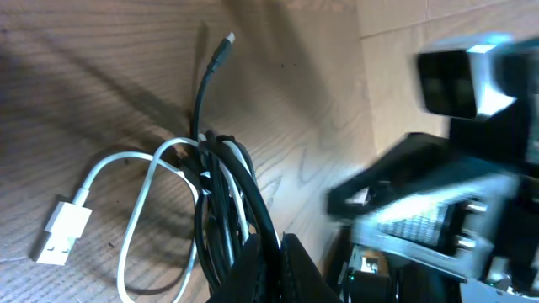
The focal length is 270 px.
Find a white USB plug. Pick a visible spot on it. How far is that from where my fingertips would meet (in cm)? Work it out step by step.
Where the fingertips would meet: pixel (268, 248), depth ≈ 9.5 cm
White USB plug: pixel (70, 217), depth ≈ 12.9 cm
Forward = object depth − fingertip depth = 12.9 − 9.5 = 3.4 cm
Right of the fingertips ≈ -9.5 cm
Down from the fingertips ≈ -0.2 cm
Straight-line distance = √(forward² + right² + down²) = √(3.4² + (-9.5)² + (-0.2)²) = 10.1 cm
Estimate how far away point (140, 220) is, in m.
0.161
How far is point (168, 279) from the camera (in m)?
0.177
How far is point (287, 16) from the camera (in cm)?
35.7
